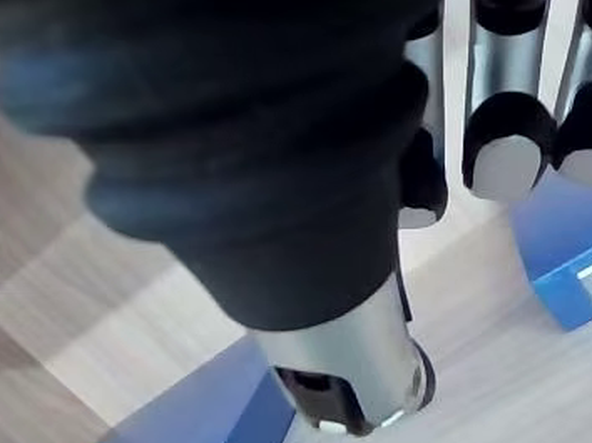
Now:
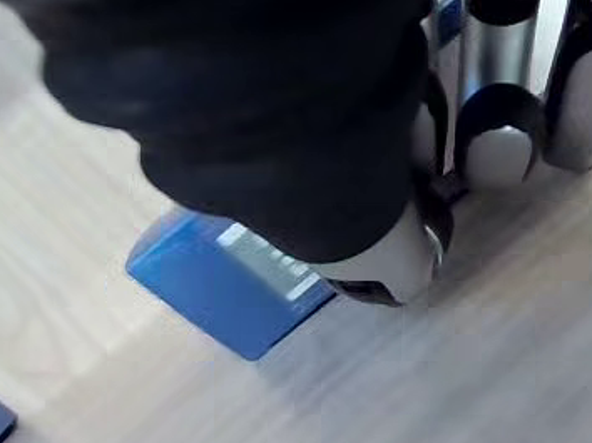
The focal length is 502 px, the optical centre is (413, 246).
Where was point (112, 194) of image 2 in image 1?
hidden
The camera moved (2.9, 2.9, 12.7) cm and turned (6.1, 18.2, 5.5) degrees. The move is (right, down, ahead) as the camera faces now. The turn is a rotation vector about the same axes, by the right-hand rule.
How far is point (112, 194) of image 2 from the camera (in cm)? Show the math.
In image 1: hidden, so can't triangulate
Depth: about 32.5 cm
